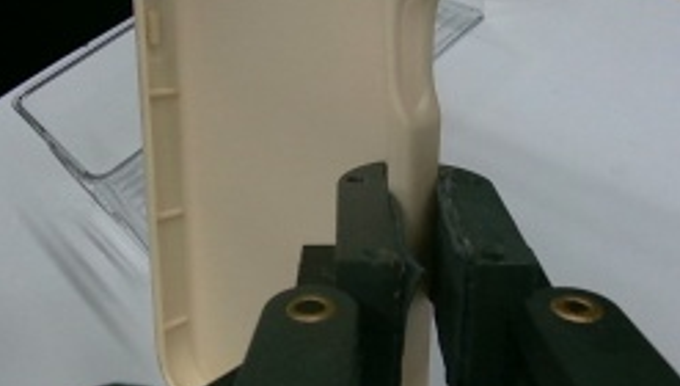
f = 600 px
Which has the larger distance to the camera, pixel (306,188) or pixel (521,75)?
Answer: Pixel (521,75)
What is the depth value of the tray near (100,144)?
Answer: Around 0.370m
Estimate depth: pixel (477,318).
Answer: Around 0.077m
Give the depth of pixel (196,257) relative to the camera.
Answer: Around 0.173m
